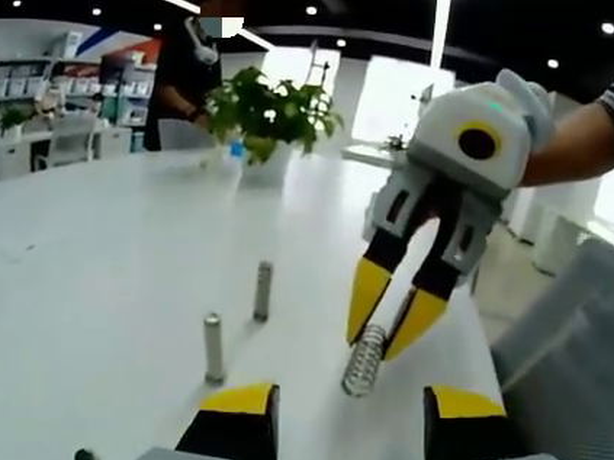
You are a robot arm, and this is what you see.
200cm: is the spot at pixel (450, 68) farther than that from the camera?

yes

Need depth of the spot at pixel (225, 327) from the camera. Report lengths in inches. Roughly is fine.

10in

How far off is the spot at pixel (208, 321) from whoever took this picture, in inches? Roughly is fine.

7in

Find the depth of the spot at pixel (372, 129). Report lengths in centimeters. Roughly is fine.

452cm

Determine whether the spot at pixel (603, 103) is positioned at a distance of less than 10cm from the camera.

no

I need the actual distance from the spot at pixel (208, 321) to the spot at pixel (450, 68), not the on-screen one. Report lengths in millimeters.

5182mm

